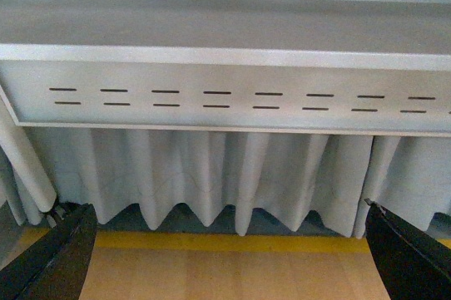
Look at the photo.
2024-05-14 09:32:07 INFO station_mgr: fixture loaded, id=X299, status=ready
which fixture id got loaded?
X299
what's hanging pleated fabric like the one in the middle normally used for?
It's normally used to screen off or cover whatever is behind it.
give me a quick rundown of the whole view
A wide pale grey panel with rows of dark slots runs across the upper part of the view. Grey pleated fabric hangs below it, above a yellow strip and a tan surface. Dark gripper fingers poke in at the lower left and right.
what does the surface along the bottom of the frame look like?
smooth, light tan, wood-coloured
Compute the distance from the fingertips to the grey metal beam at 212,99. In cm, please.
~44.4 cm
